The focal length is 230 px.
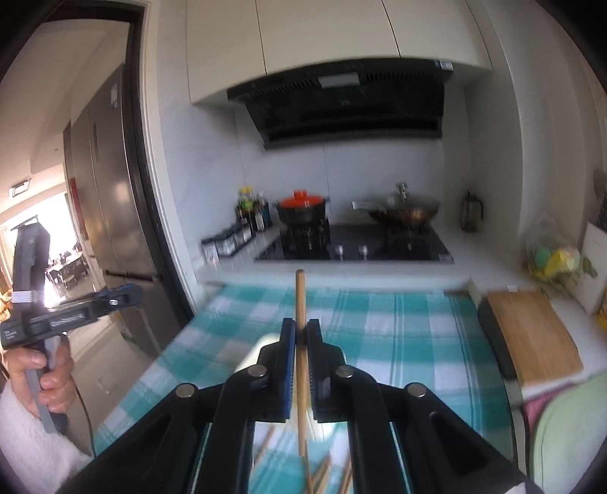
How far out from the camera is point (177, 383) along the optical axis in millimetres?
461

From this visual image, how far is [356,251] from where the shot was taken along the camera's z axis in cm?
86.5

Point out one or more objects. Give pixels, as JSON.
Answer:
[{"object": "single wooden chopstick", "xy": [301, 304]}]

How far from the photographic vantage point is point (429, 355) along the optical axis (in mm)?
444

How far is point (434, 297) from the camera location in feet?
2.03

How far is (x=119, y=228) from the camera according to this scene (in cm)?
90.6

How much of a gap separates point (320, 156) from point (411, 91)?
580 mm

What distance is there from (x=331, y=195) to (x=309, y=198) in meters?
0.28

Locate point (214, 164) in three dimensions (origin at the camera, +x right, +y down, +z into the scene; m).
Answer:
(-0.411, -0.477, 1.011)

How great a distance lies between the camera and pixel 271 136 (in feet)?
3.43

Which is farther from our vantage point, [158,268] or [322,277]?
[158,268]

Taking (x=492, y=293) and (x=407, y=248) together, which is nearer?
(x=492, y=293)

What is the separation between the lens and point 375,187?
110.0 cm

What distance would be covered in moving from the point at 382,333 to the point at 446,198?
2.839 ft

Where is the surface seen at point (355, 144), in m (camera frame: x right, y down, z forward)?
(0.279, -0.590, 1.035)

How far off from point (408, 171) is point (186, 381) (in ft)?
4.04

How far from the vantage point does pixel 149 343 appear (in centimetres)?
134.6

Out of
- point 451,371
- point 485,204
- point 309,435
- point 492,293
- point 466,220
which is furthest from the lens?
point 466,220
